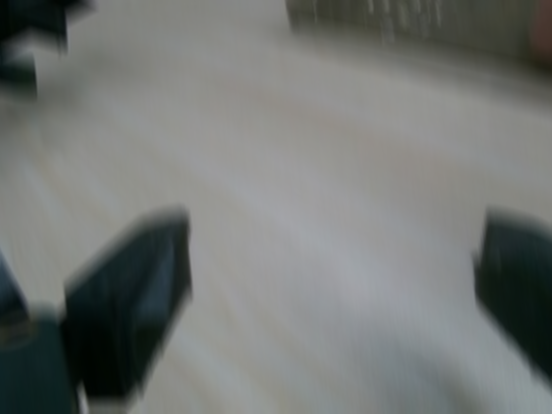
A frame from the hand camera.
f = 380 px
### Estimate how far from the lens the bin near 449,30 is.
About 0.22 m.

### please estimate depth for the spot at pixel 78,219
The spot at pixel 78,219 sits about 0.23 m away.

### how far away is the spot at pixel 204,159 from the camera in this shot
Depth: 0.23 m.

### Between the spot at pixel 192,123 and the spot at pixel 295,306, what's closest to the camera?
The spot at pixel 295,306 is closer to the camera.

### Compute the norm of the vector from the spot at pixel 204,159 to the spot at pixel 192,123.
approx 0.04 m

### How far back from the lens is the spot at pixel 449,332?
0.13 m, roughly.

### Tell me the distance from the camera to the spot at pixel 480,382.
Somewhere near 0.12 m.

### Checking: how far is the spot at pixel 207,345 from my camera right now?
Depth: 0.16 m.

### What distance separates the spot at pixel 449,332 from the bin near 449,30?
I get 0.18 m.

